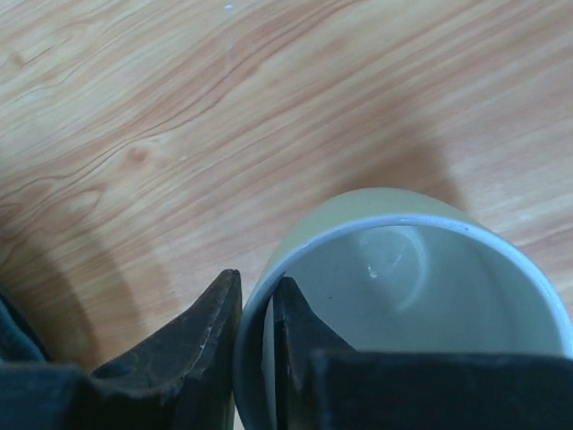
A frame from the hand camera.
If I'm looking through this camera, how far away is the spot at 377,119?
The camera is 20.3 cm from the spot at 377,119.
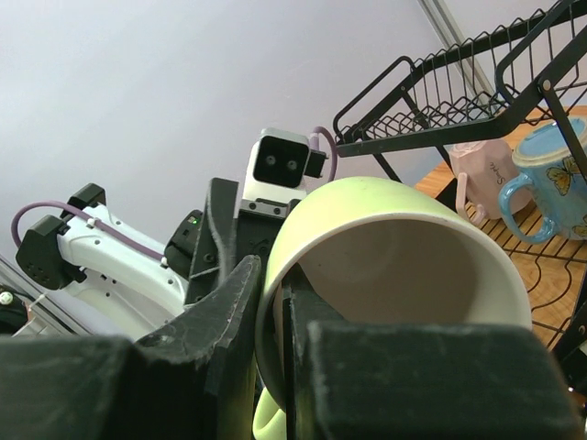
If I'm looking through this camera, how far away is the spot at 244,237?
The camera is 31.1 cm from the spot at 244,237.
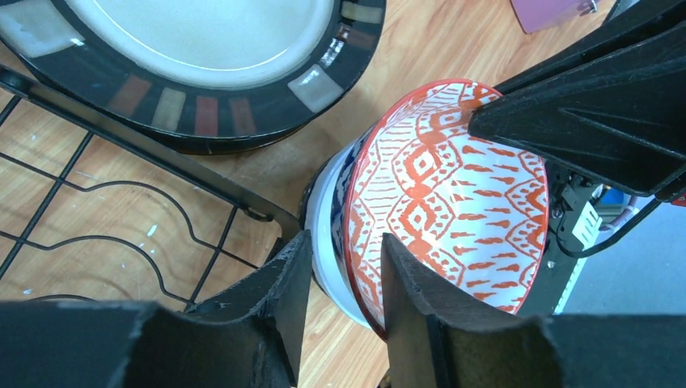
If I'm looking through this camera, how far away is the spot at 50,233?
The camera is 20.3 cm from the spot at 50,233.
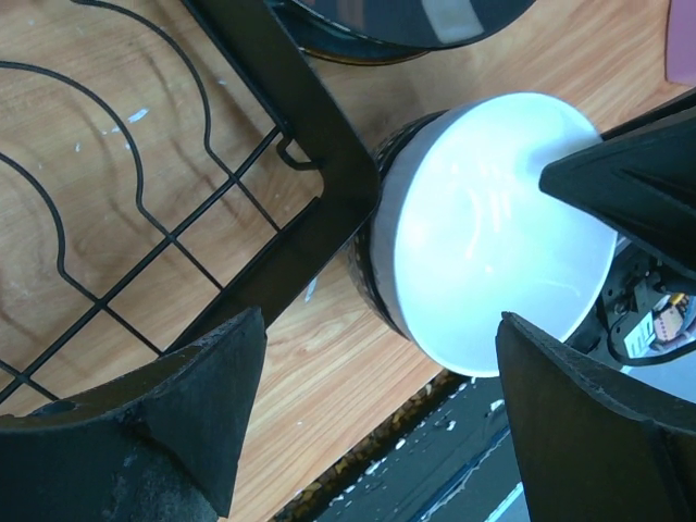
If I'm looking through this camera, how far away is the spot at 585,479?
The camera is 8.1 cm from the spot at 585,479.
